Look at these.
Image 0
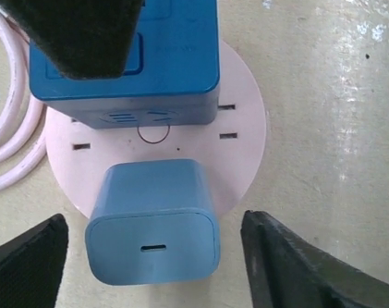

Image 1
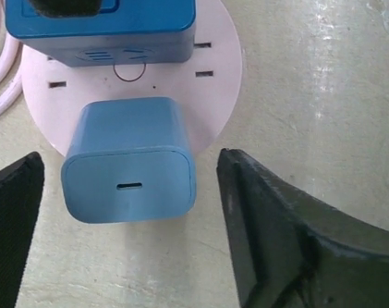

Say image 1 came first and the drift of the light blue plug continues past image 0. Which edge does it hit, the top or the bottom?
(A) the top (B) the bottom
B
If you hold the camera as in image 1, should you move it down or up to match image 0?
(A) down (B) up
B
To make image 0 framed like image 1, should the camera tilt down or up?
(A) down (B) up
A
